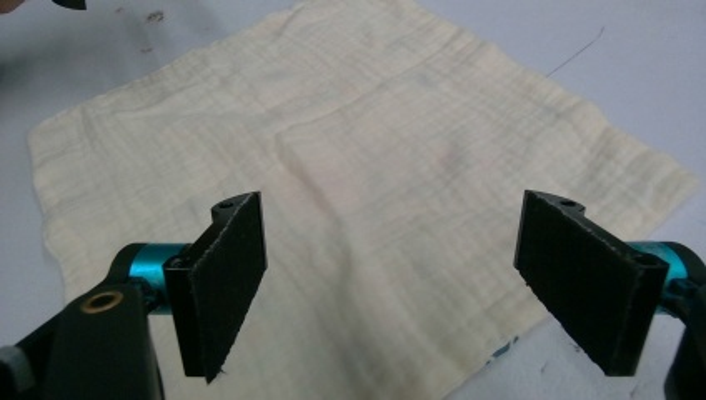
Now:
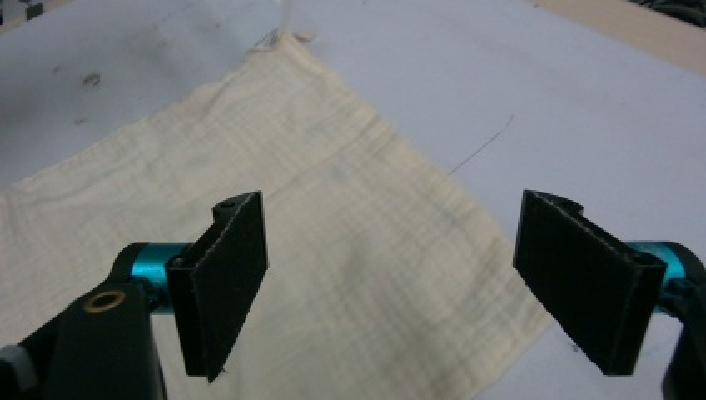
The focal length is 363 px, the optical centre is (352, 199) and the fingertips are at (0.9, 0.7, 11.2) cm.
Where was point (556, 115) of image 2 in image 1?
[654, 24]
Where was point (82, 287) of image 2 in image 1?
[165, 183]
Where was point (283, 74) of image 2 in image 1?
[355, 1]
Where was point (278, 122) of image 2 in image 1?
[356, 39]
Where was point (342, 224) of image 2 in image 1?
[436, 122]
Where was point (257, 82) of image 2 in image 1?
[329, 8]
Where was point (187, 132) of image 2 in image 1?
[260, 52]
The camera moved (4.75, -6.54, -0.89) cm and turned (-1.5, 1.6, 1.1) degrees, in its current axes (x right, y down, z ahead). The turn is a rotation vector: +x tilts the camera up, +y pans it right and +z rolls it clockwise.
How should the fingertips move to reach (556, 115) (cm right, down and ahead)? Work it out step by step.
Same point in image 1: (654, 24)
Lens distortion: small
Corrected for the turn = (654, 24) rotated by (1.5, -1.6, -1.1) degrees = (638, 11)
Shift in y = 11 - 115 = -104 px
Pixels from centre = 11 - 199 = -188 px
Depth = (focal length · move down - pixels from centre · move ahead) / shift = (363 · (-6.54) - (-188) · (-0.89)) / (-104) = (-2374.02 - 167.32) / (-104) = -2541.34 / (-104) = 24.4 cm
Right of the camera ≈ 13.9 cm
Down from the camera ≈ -5.7 cm
Offset = (right, down, depth) - fingertips = (13.9, -5.7, 24.4) - (0.9, 0.7, 11.2) = (13.0, -6.4, 13.2) cm
Between the fingers? no
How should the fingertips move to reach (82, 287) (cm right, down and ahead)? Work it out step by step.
Same point in image 1: (165, 183)
Lens distortion: small
Corrected for the turn = (165, 183) rotated by (1.5, -1.6, -1.1) degrees = (151, 177)
Shift in y = 177 - 287 = -110 px
Pixels from centre = 177 - 199 = -22 px
Depth = (focal length · move down - pixels from centre · move ahead) / shift = (363 · (-6.54) - (-22) · (-0.89)) / (-110) = (-2374.02 - 19.58) / (-110) = -2393.6 / (-110) = 21.8 cm
Right of the camera ≈ -16.4 cm
Down from the camera ≈ 5.3 cm
Offset = (right, down, depth) - fingertips = (-16.4, 5.3, 21.8) - (0.9, 0.7, 11.2) = (-17.3, 4.6, 10.6) cm
Between the fingers? no
